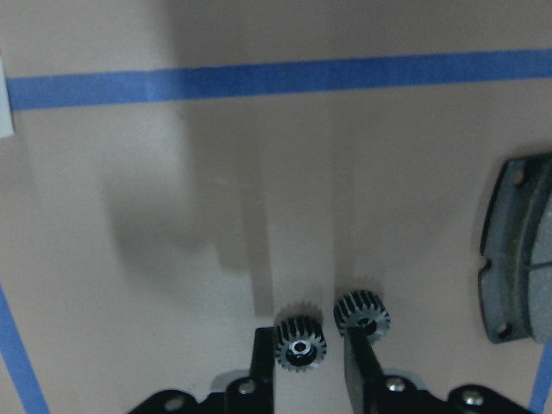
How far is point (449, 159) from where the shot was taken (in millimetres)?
151

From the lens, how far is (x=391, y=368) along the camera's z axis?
190 millimetres

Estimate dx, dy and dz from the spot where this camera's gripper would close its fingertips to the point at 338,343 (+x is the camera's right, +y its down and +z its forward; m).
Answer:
(0.015, 0.003, 0.020)

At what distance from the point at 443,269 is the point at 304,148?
8.2 centimetres

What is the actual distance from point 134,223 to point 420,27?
0.121 meters

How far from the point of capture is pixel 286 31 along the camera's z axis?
0.420ft

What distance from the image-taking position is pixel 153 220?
14.8 centimetres

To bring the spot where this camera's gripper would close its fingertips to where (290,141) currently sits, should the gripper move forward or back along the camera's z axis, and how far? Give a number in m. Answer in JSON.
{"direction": "back", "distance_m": 0.018}

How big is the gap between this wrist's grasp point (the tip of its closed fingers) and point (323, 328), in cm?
1.8

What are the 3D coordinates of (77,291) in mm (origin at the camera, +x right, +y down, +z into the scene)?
(-78, 32, 155)

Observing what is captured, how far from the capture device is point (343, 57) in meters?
0.133

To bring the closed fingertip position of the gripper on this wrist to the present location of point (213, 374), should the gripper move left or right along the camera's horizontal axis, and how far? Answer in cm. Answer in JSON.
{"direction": "left", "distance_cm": 4.1}

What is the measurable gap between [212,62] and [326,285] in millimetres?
97

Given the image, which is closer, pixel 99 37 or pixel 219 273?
pixel 99 37

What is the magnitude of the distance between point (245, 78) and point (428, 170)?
0.076 meters

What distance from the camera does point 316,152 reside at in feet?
0.474

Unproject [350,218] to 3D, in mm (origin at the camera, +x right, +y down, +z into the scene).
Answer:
(28, 4, 157)

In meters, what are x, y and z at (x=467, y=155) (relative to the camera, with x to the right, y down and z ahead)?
(0.072, -0.020, 0.152)

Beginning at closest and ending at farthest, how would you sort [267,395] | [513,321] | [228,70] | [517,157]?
[267,395], [228,70], [517,157], [513,321]

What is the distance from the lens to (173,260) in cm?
15.5

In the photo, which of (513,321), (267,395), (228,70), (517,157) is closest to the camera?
(267,395)

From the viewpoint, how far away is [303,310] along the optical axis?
0.560 feet

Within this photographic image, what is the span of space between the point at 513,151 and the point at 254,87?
0.102 meters

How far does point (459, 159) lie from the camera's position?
0.152 m

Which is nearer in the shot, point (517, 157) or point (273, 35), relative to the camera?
point (273, 35)

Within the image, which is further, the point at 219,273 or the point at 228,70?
the point at 219,273

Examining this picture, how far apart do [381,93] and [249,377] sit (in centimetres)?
10.2
